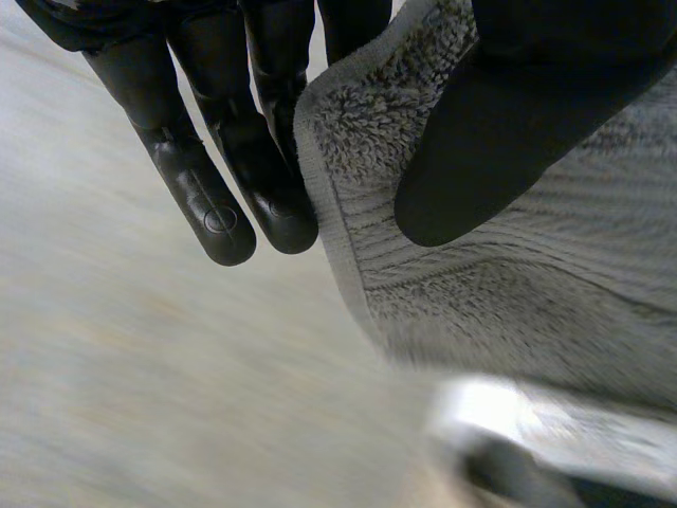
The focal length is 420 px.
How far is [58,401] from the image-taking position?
494 mm

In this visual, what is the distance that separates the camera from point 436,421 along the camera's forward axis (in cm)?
56.4

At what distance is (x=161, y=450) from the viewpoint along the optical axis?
506mm

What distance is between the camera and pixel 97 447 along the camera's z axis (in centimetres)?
49.5

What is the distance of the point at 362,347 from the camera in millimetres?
560

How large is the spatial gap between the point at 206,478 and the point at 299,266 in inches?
11.40

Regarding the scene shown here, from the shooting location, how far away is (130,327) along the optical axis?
51.7cm

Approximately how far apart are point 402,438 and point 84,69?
651 mm

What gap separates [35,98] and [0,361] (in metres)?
0.331

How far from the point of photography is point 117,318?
516mm

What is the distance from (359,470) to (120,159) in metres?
0.514

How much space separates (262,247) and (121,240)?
0.179 m

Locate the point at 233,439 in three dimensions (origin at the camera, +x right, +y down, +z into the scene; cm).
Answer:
(-13.4, 23.0, 52.1)

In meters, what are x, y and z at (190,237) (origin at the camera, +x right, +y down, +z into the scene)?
(-0.194, -0.026, 0.541)

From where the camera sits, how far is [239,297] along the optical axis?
0.543 m

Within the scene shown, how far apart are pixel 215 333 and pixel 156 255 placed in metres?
0.126

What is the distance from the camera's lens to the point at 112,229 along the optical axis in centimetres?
52.7

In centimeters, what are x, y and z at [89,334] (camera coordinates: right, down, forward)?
(-30.9, 9.5, 50.8)
